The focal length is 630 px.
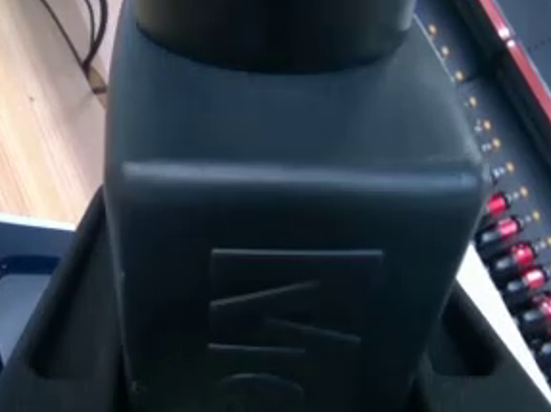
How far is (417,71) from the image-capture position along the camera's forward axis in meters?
0.06

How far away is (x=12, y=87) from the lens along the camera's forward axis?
317 millimetres

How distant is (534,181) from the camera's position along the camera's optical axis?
1.91m

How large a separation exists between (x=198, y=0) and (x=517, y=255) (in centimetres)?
189.2

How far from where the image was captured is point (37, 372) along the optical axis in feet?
0.24

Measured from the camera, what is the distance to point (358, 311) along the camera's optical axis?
63mm

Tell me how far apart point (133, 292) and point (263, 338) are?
0.01 meters

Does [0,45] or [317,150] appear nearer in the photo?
[317,150]

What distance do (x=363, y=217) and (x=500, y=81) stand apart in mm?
2064

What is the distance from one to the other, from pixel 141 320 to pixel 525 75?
203.0 cm

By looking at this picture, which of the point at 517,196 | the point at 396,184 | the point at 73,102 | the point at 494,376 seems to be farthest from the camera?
the point at 517,196

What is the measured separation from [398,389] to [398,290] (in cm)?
1.8

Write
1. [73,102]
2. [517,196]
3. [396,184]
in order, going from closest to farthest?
[396,184] < [73,102] < [517,196]

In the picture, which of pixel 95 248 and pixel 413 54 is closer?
pixel 413 54

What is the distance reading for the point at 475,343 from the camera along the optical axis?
8.9 cm

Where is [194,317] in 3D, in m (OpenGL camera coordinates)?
(-0.008, -0.011, -0.061)

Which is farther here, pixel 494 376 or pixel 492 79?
pixel 492 79

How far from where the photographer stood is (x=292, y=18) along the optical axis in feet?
0.19

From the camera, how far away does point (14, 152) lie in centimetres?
28.1

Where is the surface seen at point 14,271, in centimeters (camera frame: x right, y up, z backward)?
(-5.4, -1.3, -12.3)

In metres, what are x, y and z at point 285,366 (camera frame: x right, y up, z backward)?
(0.001, -0.017, -0.068)

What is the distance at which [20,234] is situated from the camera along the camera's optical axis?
12.9 cm

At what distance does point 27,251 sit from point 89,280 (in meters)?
0.05
